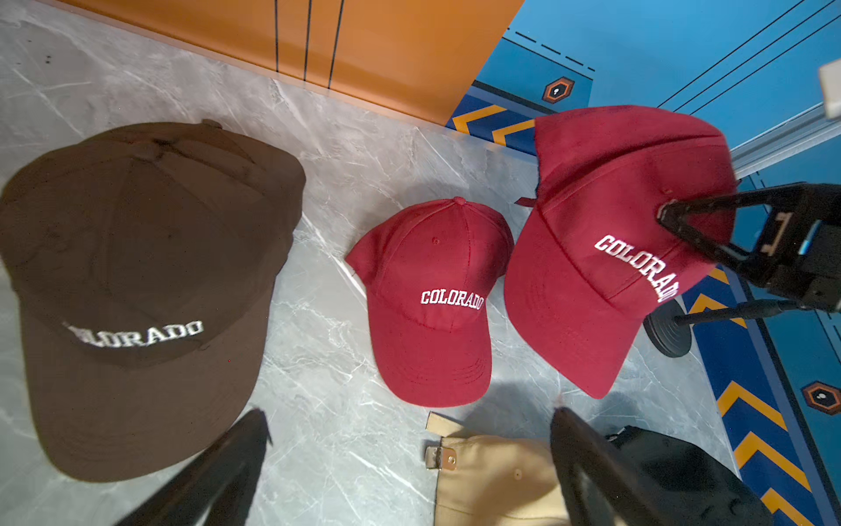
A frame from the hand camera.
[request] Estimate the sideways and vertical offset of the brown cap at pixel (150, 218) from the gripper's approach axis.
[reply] left: 16 centimetres; up: 3 centimetres
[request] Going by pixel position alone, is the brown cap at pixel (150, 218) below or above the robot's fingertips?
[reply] above
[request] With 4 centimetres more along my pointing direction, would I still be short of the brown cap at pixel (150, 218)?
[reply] yes
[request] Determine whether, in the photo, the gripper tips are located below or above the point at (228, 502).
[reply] above
